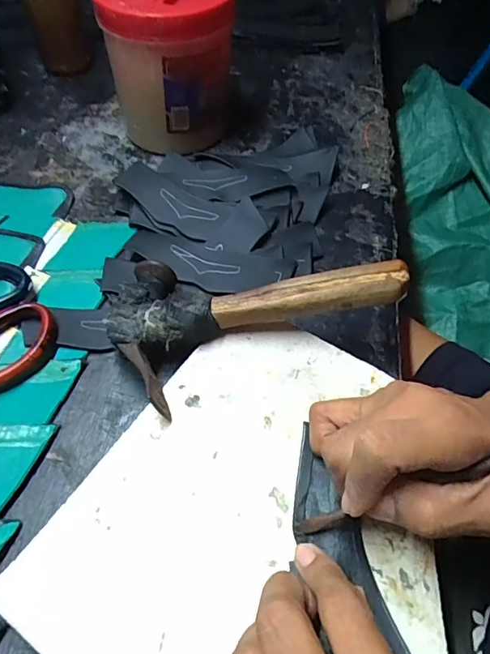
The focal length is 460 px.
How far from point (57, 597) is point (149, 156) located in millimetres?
376

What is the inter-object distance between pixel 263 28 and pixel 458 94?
1.772 ft

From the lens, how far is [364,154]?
1.519ft

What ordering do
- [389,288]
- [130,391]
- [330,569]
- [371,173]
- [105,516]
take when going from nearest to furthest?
[330,569] → [105,516] → [389,288] → [130,391] → [371,173]

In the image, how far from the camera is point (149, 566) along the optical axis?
230mm

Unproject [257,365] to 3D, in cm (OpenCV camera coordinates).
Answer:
(0.7, 2.4, 29.4)

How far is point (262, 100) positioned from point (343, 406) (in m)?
0.40

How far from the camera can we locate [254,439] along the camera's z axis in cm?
26.8

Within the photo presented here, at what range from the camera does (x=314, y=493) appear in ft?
0.81

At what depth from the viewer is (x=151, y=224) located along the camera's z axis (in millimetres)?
377

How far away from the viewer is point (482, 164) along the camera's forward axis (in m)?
0.92

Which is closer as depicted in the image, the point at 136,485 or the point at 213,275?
the point at 136,485

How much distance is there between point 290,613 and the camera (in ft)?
0.58

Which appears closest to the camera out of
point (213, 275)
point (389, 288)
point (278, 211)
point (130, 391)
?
point (389, 288)

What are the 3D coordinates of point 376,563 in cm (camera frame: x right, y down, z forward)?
(6.4, 11.6, 23.3)

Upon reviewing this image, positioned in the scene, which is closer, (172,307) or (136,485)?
(136,485)

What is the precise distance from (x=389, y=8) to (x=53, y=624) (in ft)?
4.11

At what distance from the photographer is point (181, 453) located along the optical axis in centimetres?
26.1

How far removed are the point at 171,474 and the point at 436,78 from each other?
992mm

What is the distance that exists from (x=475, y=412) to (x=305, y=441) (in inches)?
3.56

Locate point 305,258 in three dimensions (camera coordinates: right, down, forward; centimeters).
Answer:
(4.8, -5.5, 36.6)

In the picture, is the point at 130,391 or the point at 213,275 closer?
the point at 130,391

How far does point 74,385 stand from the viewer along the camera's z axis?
0.996 feet
